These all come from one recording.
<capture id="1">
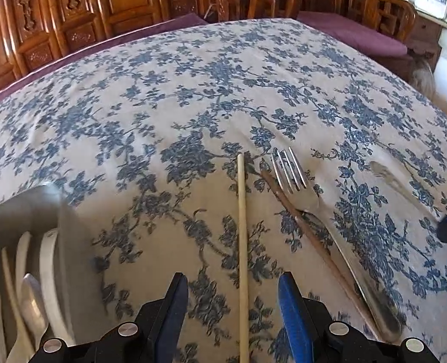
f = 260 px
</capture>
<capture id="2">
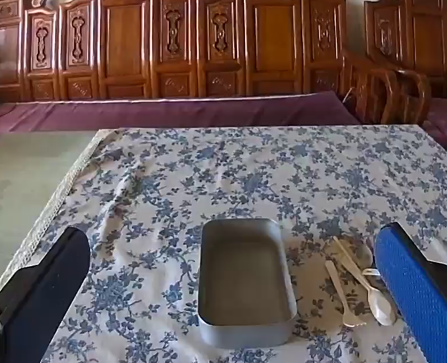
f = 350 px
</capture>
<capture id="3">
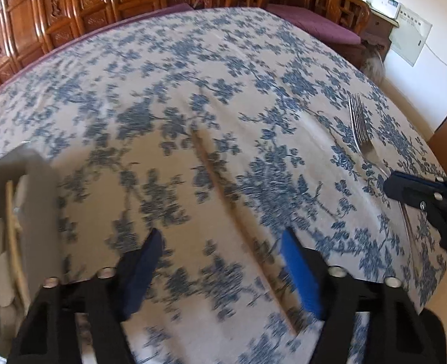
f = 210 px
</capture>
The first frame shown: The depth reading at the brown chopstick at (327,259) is 17.4 centimetres.
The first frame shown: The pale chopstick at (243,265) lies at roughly 17.4 centimetres from the camera.
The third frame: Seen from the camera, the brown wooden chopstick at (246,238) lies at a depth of 15.9 centimetres.
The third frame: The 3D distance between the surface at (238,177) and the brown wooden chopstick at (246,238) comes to 5.6 centimetres.
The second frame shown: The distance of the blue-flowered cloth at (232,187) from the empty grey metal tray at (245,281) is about 26.7 centimetres.
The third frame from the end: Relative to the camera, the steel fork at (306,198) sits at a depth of 21.0 centimetres.
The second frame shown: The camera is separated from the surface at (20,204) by 68.5 centimetres.
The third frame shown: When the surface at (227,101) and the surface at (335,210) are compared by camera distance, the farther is the surface at (227,101).
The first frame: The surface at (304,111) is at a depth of 29.9 centimetres.
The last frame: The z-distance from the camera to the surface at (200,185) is 18.2 centimetres.
